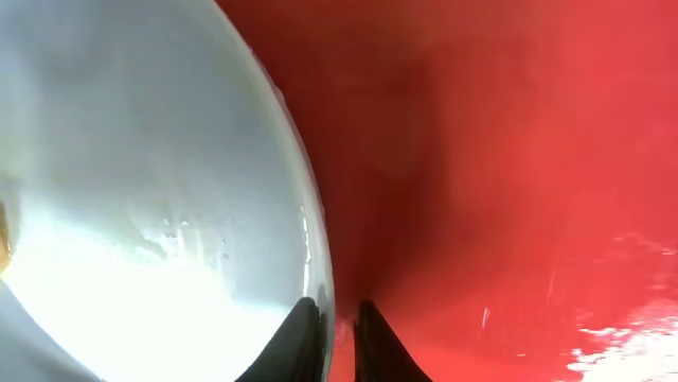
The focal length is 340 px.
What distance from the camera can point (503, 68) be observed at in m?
0.074

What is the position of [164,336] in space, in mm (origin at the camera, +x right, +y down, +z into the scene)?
(-60, 51, 119)

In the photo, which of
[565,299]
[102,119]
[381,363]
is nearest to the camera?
[381,363]

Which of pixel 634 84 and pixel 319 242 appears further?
pixel 319 242

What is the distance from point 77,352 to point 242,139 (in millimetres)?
117

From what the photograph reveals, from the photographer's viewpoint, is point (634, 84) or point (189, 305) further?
point (189, 305)

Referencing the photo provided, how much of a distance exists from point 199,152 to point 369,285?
0.060 meters

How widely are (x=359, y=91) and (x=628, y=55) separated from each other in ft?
0.179

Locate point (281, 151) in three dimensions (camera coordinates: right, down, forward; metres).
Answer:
(-0.014, -0.010, 0.091)

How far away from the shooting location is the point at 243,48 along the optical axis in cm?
8.7

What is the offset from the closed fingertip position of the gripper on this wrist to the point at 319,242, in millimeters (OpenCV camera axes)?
(-4, -21, -1)

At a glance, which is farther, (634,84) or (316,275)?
(316,275)

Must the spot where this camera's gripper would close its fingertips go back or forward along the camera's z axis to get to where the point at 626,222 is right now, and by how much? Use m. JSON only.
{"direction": "back", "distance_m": 0.021}

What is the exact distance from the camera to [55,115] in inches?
4.22

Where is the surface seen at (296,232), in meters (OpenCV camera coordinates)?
(-0.011, 0.012, 0.094)

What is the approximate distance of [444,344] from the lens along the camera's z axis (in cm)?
9.5

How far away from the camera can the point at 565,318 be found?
0.272ft

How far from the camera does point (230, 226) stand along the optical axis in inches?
3.89

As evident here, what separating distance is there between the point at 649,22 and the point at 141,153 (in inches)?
4.94

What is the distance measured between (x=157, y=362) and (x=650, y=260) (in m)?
0.150

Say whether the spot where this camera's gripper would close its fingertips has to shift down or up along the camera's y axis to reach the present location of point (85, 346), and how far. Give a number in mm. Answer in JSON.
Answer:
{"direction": "down", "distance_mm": 26}

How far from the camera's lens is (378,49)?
8.0cm

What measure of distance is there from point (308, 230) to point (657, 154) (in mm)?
79

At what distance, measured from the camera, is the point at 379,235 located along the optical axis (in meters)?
0.092

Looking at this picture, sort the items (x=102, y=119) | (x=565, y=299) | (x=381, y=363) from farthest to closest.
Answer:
(x=102, y=119) > (x=565, y=299) > (x=381, y=363)

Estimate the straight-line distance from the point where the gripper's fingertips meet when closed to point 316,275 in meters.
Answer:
0.012

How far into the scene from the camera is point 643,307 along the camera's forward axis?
7.7cm
